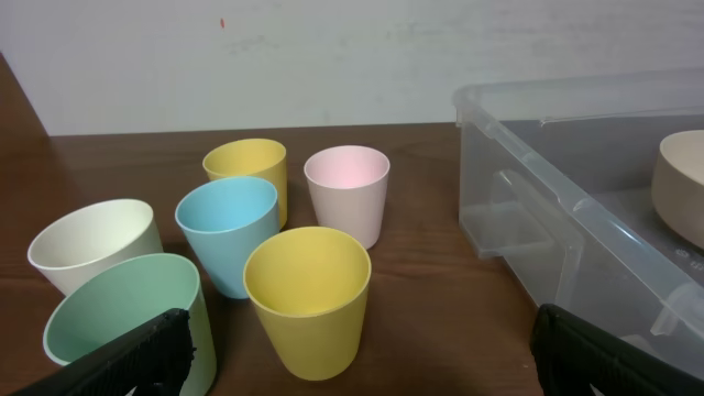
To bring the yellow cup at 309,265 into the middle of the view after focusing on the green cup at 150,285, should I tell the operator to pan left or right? Right.
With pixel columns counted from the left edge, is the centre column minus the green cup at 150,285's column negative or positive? Positive.
